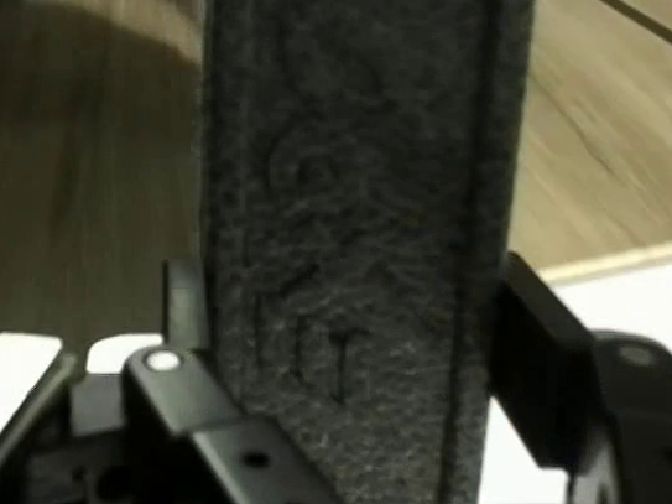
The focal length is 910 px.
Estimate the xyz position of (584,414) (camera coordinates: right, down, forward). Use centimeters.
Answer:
(3.3, 2.2, 13.0)

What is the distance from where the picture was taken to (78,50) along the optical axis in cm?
66.1

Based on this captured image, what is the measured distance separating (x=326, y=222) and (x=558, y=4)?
0.498 m

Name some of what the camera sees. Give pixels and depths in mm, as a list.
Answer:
- eraser (370, 81): 148 mm

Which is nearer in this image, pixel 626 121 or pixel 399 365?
pixel 399 365

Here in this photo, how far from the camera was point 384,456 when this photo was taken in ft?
0.537

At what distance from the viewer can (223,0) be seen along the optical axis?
0.466 feet

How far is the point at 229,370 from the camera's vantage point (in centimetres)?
15.6

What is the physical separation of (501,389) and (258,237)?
4.9 centimetres

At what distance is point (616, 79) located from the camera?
1.677ft

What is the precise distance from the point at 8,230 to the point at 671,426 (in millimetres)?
407

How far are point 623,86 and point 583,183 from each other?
98mm

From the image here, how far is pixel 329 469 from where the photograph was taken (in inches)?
6.42

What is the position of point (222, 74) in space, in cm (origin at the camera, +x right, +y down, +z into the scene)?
(-1.8, -2.9, 14.5)

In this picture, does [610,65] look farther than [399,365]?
Yes

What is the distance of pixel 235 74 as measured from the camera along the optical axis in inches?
5.73

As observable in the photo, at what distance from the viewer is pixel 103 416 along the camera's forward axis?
0.116 m

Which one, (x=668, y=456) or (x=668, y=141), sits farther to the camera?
(x=668, y=141)
